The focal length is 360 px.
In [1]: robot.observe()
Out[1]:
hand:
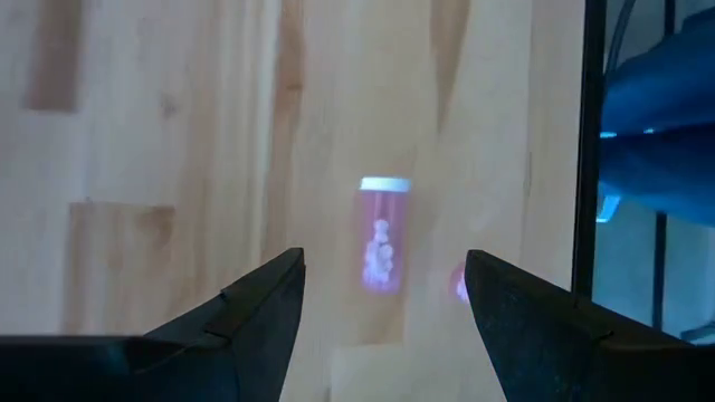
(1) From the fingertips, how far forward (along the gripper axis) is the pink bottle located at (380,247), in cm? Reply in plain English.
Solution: Around 11.0cm to go.
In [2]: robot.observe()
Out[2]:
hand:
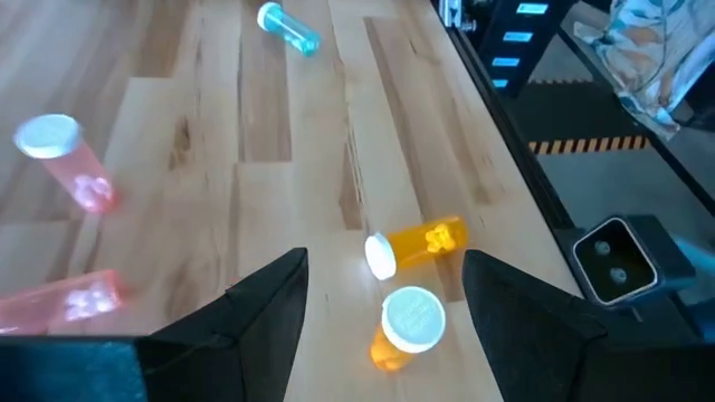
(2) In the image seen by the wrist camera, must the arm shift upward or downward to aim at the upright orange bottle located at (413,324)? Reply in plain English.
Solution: Needs to go down.
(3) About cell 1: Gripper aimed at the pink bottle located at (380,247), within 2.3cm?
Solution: no
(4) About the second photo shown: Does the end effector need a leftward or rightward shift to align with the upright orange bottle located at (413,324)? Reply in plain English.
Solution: From what I can see, right.
